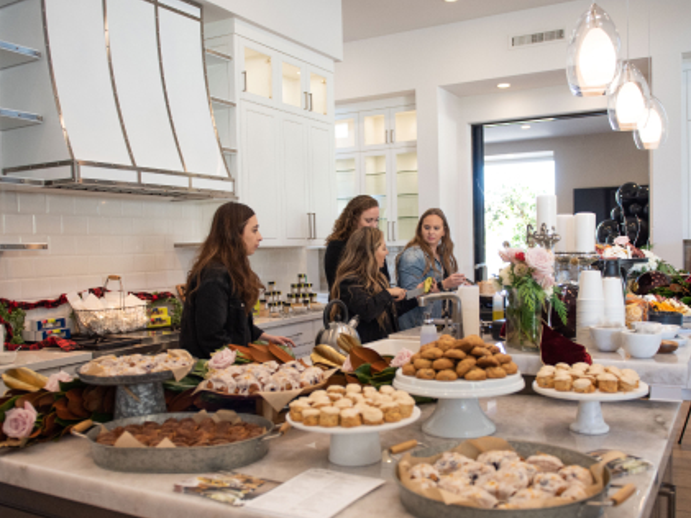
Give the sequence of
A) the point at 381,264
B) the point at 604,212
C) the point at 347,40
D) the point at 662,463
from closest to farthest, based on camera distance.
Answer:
1. the point at 662,463
2. the point at 381,264
3. the point at 347,40
4. the point at 604,212

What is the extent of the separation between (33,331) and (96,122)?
3.84 ft

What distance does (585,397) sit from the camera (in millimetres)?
1529

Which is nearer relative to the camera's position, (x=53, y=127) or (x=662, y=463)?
(x=662, y=463)

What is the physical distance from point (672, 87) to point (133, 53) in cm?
437

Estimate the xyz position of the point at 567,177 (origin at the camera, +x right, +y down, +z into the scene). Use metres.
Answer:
(2.96, -1.08, 8.77)

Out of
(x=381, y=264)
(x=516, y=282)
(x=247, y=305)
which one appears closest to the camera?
(x=516, y=282)

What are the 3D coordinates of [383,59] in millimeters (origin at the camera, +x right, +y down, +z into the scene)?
(392, -2030, 6826)

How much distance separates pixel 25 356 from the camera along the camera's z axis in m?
3.25

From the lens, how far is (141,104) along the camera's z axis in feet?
13.0

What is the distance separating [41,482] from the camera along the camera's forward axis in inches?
56.5

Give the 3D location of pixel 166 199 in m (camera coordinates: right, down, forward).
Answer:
(-1.19, -0.40, 4.49)

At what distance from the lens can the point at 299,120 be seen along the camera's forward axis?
17.4 ft

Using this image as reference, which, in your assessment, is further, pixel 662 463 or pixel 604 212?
pixel 604 212

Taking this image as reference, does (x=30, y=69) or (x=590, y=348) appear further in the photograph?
(x=30, y=69)

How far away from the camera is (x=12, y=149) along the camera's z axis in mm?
3649

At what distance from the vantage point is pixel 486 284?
104 inches

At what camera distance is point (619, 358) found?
6.96 feet

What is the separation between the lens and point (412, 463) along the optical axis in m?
1.21

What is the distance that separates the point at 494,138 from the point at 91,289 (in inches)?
205

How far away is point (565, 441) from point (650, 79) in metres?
5.17

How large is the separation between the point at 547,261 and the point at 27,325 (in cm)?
279

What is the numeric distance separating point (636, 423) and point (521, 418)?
297 mm
